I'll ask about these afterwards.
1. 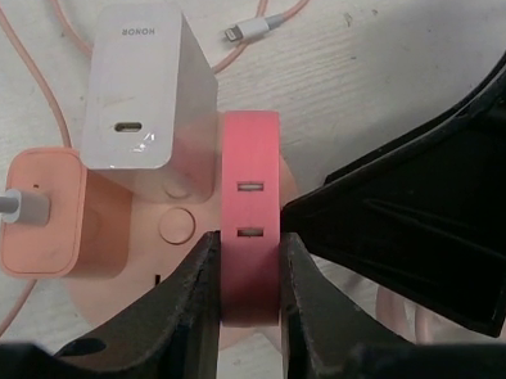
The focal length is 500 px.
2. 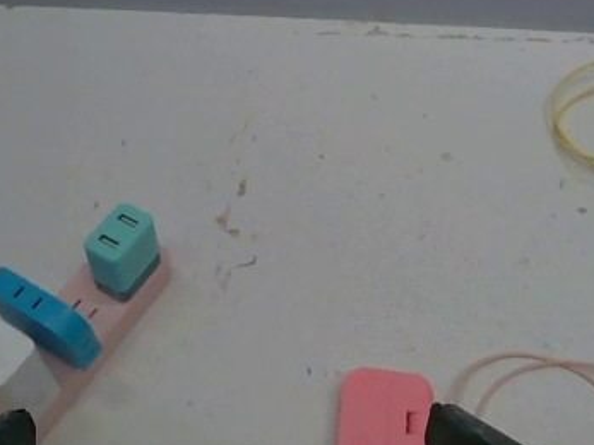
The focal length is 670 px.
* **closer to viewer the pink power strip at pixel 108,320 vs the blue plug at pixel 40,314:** The blue plug
